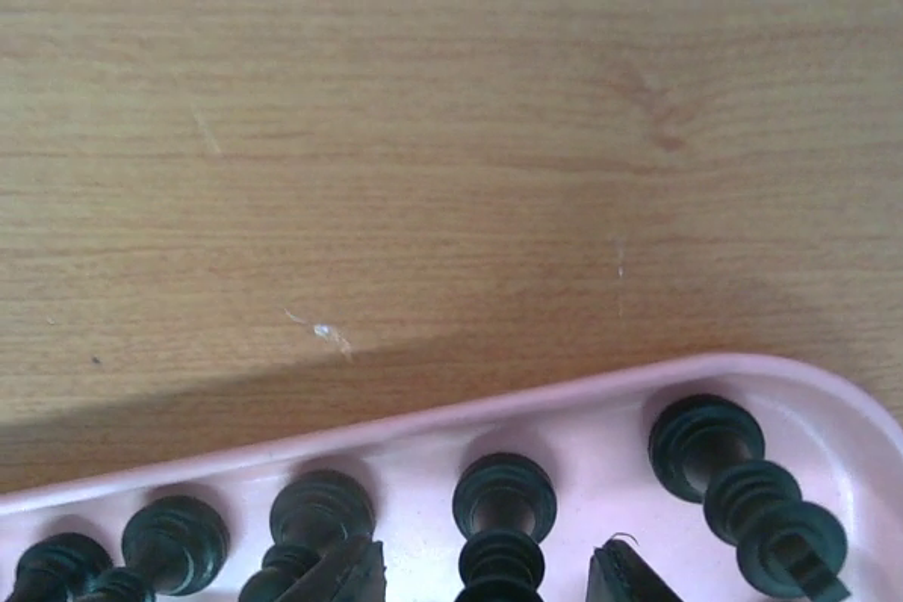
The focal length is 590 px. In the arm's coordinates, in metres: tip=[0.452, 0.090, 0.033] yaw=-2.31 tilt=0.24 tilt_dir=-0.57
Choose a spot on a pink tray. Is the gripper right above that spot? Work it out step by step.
Pink tray: pixel (583, 430)
Where the gripper would land: (491, 572)
Offset right in the picture ≈ 0.016 m
Offset up in the picture ≈ 0.018 m
Picture right, in the arm's axes = (cos(yaw), sin(yaw)) = (cos(-2.31), sin(-2.31)) = (-0.674, -0.739)
Picture up, in the arm's axes = (-sin(yaw), cos(yaw)) = (0.739, -0.674)
Move = offset right × picture right + offset up × picture up = 0.016 × (-0.674, -0.739) + 0.018 × (0.739, -0.674) = (0.003, -0.024) m
Goal = tip + move = (0.452, 0.090) + (0.003, -0.024) = (0.455, 0.066) m
Length of the move = √(0.003² + (-0.024)²) = 0.024 m
Lined up (within 0.02 m)? 0.024 ≥ 0.02, so no
